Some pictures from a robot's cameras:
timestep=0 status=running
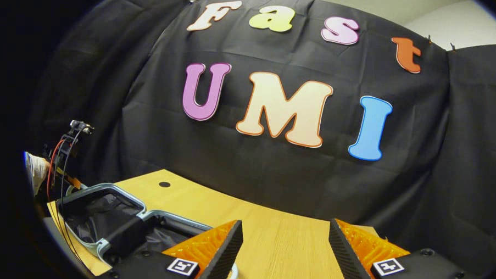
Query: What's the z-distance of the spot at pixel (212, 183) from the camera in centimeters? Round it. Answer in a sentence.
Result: The distance from the camera to the spot at pixel (212, 183) is 85 cm.
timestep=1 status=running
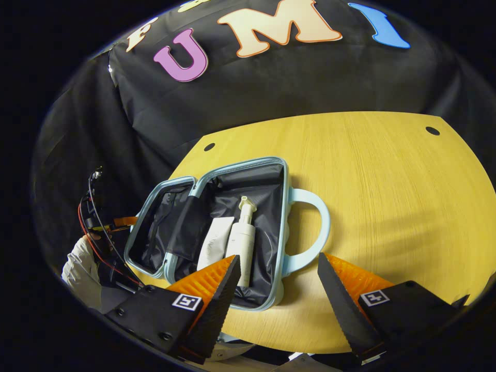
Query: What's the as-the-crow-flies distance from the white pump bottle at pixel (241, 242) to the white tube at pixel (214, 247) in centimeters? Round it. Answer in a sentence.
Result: The straight-line distance between the white pump bottle at pixel (241, 242) and the white tube at pixel (214, 247) is 7 cm.
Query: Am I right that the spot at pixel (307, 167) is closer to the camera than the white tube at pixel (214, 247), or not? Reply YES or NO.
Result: NO.
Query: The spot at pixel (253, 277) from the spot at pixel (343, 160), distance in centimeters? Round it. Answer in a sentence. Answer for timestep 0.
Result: Going straight from the spot at pixel (253, 277) to the spot at pixel (343, 160) covers 63 cm.
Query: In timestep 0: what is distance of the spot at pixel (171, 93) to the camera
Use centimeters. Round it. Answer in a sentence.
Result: In camera coordinates, the spot at pixel (171, 93) has a depth of 93 cm.
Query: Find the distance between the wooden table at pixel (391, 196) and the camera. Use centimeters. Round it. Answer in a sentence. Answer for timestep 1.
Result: Seen from the camera, the wooden table at pixel (391, 196) lies at a depth of 24 cm.
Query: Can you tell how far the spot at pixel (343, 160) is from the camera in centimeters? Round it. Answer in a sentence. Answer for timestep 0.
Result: Along the camera's viewing axis, the spot at pixel (343, 160) is 69 cm out.
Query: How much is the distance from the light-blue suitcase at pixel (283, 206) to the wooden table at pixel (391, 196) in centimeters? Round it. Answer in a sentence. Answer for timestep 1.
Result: The real-world distance between the light-blue suitcase at pixel (283, 206) and the wooden table at pixel (391, 196) is approximately 23 cm.
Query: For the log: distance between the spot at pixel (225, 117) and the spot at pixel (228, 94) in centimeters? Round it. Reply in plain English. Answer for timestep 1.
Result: Straight-line distance, the spot at pixel (225, 117) to the spot at pixel (228, 94): 14 cm.
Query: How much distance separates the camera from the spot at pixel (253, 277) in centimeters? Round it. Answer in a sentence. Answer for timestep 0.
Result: The picture puts the spot at pixel (253, 277) at a depth of 32 cm.
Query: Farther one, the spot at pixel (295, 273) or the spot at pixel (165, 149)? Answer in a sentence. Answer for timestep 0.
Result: In terms of distance to the camera, between the spot at pixel (295, 273) and the spot at pixel (165, 149) the larger belongs to the spot at pixel (165, 149).
